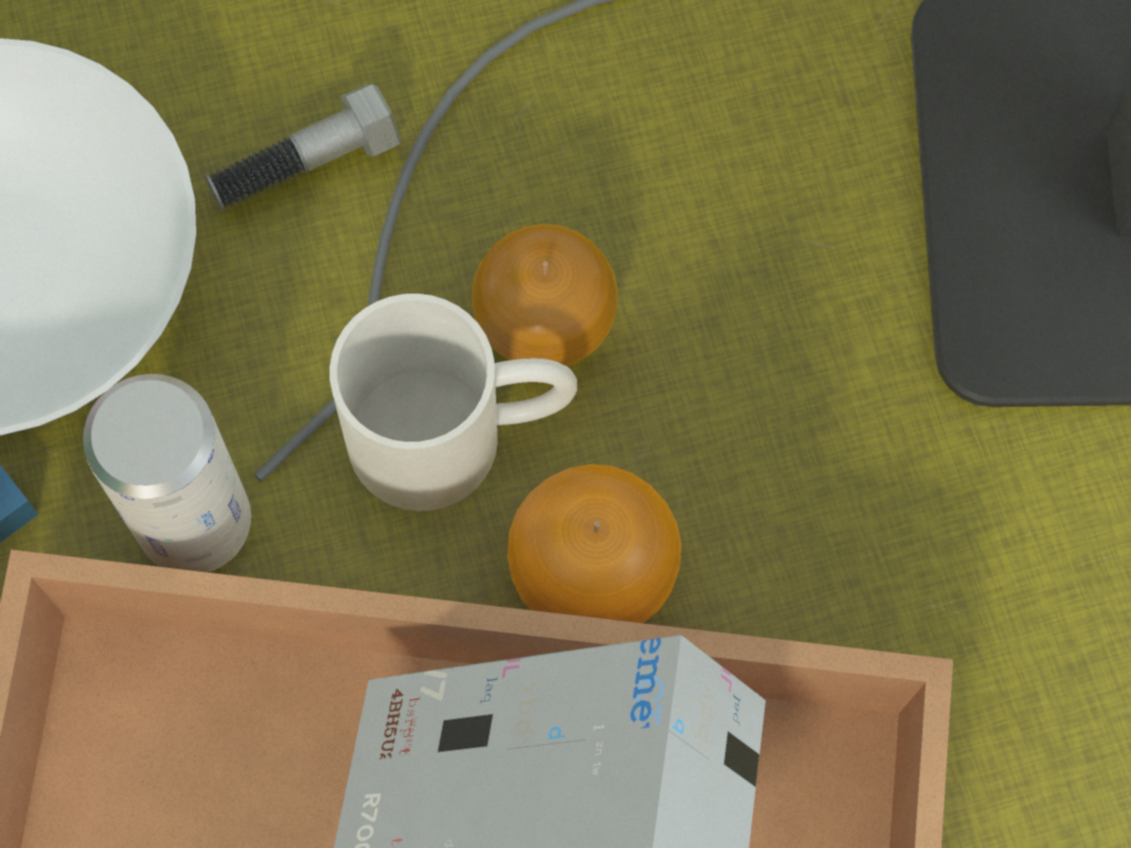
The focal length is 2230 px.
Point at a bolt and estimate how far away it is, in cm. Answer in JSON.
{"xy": [311, 147], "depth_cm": 106.1}
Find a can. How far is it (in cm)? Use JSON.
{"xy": [168, 472], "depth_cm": 89.6}
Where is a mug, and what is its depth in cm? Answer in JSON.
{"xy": [426, 395], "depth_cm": 104.5}
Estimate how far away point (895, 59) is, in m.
1.107
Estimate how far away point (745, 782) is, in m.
0.861
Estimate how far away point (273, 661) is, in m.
1.005
